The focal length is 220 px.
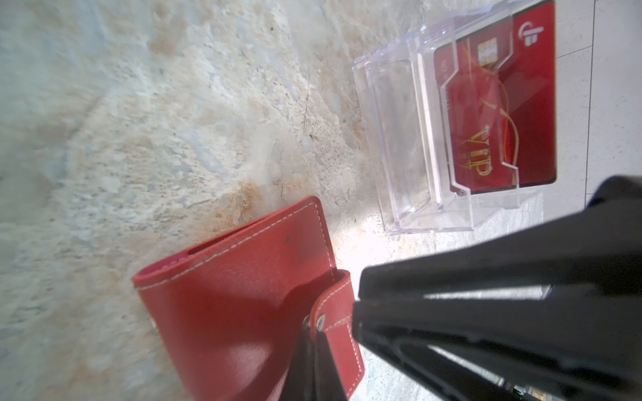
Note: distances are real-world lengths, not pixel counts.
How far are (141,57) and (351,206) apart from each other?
0.11 metres

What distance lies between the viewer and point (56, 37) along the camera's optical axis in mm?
64

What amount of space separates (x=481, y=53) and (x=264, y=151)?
13.3 centimetres

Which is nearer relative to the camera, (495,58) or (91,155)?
(91,155)

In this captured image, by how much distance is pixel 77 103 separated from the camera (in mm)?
67

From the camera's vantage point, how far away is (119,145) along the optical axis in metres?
0.07

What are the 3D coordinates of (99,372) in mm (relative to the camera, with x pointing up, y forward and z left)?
(-49, 72, 69)

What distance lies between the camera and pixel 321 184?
0.398 feet

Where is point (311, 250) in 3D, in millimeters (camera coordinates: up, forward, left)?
(-18, 112, 0)

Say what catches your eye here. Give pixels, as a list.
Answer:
- clear acrylic stand (392, 139)

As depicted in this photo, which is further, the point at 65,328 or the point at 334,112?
the point at 334,112

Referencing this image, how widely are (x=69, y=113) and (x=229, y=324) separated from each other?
83mm

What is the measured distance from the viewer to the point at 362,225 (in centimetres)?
14.2

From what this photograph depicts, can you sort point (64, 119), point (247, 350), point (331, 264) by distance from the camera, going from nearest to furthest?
point (64, 119) < point (247, 350) < point (331, 264)

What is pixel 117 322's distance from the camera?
74 millimetres

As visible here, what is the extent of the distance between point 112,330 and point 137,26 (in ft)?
0.31

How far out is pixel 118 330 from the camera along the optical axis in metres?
0.07

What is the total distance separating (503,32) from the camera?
0.12m
